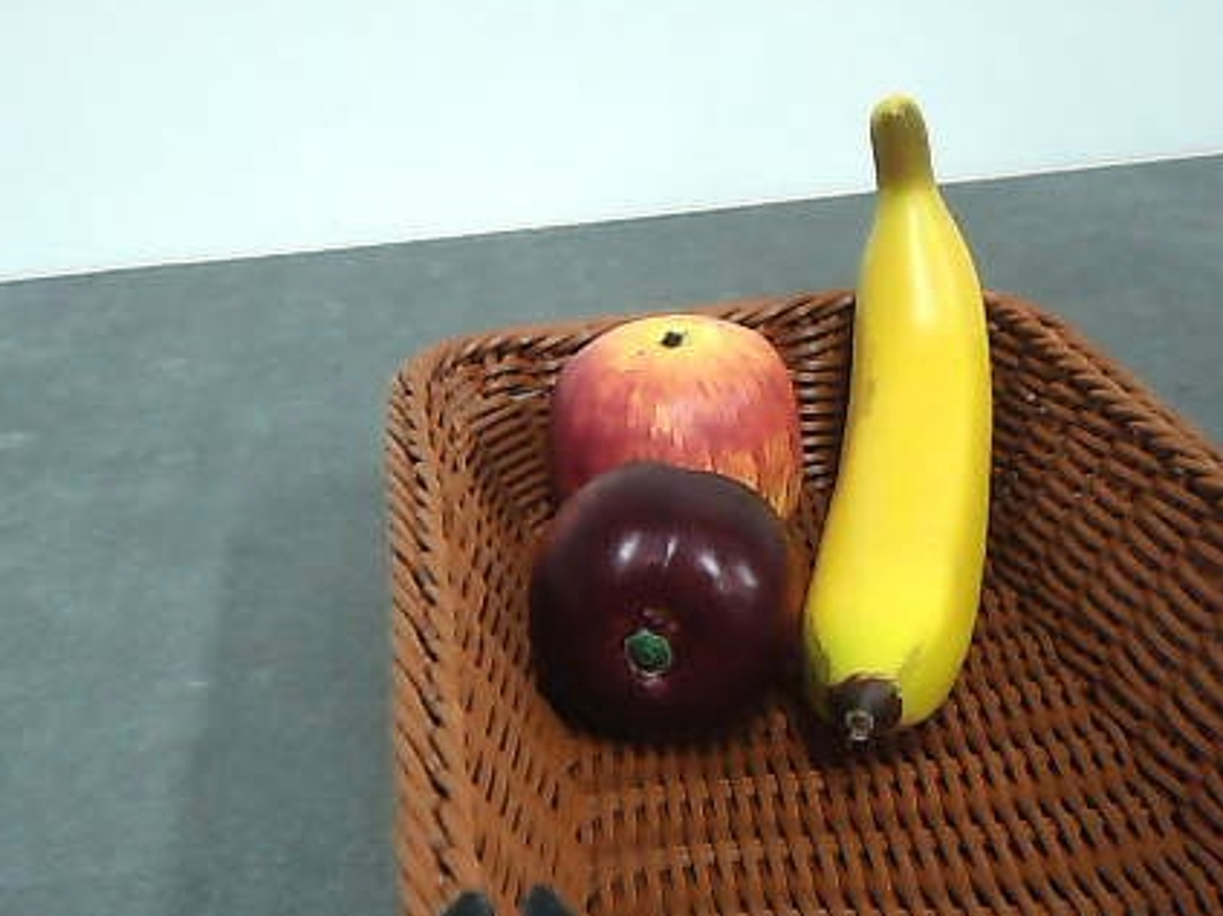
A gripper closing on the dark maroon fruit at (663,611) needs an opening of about 5.9 cm.
